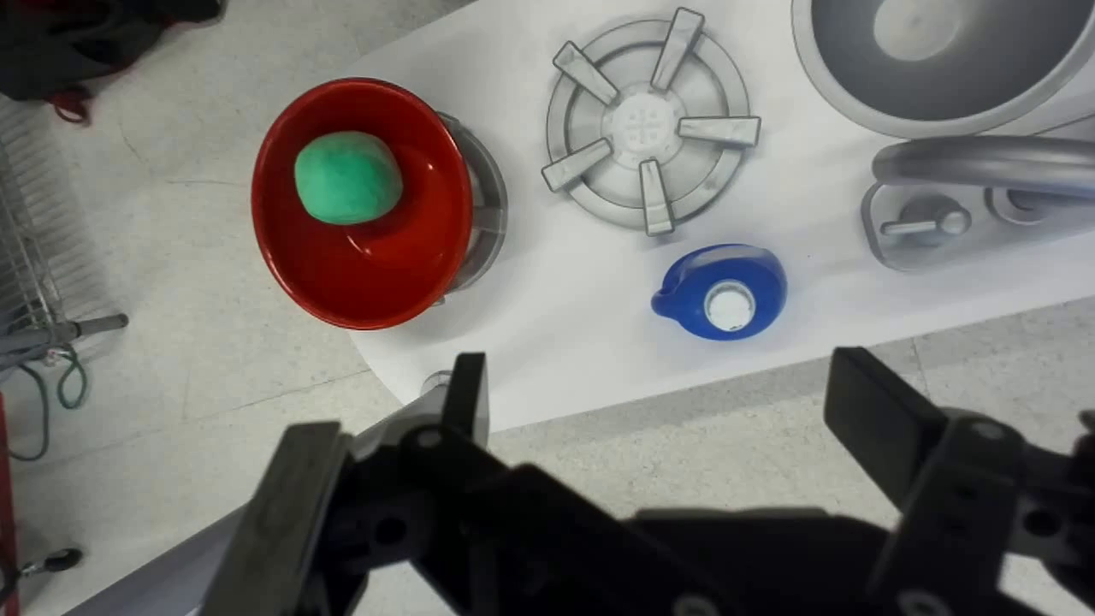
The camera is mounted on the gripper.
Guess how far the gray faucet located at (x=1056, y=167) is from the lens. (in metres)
about 0.218 meters

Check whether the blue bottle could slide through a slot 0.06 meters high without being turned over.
no

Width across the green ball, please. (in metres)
about 0.065 meters

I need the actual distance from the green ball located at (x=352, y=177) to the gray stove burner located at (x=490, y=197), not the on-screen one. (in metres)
about 0.095 meters

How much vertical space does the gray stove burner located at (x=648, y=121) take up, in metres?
about 0.026 meters

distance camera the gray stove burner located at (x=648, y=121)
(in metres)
about 0.397 meters

